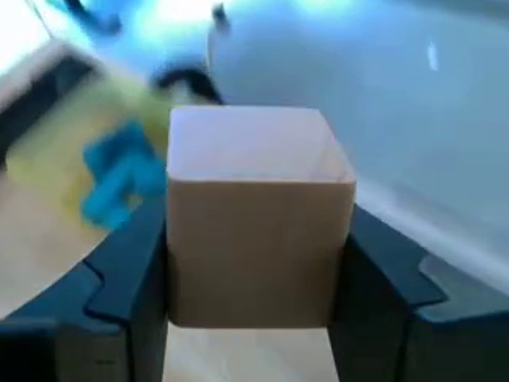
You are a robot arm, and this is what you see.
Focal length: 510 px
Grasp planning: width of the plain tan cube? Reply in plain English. It measures about 1.1 inches.
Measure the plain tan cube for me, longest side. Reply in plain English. I'd say 1.7 inches.
